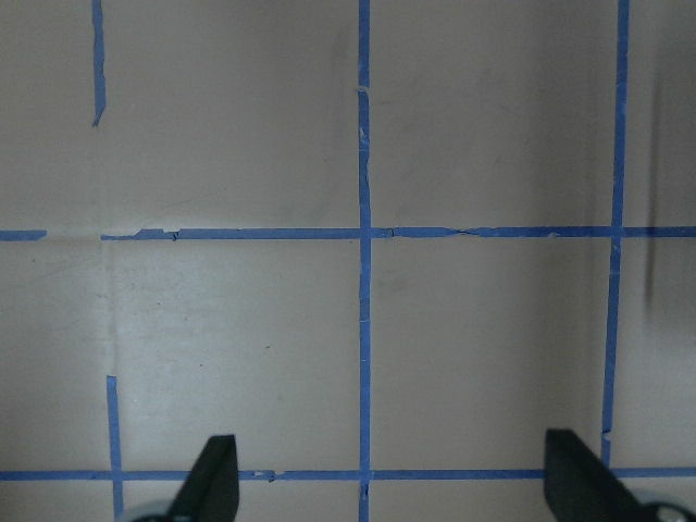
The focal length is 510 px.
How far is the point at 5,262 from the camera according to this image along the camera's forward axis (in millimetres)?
478

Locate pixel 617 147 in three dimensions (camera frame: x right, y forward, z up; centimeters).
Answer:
(24.8, 46.7, 10.7)

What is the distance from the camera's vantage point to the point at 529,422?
494 millimetres

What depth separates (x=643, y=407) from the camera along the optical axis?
0.492 metres

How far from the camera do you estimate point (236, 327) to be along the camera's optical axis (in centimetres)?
48.5

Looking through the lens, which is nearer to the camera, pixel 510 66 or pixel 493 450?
pixel 510 66

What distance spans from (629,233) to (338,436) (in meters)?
0.339

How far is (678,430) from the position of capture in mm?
495

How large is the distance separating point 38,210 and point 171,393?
213mm

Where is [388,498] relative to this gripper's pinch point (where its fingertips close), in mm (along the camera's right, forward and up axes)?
(27, 342, -177)

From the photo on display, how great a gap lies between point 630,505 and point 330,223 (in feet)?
1.260

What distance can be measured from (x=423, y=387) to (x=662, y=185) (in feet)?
0.966

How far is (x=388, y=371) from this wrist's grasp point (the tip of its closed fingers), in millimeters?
333

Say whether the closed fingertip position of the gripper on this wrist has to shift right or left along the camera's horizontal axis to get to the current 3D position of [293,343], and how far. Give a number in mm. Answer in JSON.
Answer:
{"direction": "left", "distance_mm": 66}

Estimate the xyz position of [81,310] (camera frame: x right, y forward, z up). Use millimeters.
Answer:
(-257, 483, -46)

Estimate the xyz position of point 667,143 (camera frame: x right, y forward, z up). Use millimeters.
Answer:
(295, 466, 111)

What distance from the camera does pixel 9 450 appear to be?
497 mm

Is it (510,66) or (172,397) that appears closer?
(510,66)

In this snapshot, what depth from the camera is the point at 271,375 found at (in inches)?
19.27

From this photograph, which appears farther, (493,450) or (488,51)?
(493,450)

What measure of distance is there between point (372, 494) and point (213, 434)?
0.168 m

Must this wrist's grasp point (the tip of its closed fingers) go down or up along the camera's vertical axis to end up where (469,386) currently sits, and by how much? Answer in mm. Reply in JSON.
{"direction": "down", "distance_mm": 63}

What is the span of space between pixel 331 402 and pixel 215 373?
115mm

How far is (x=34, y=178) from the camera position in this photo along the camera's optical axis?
470mm

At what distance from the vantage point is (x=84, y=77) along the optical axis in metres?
0.461
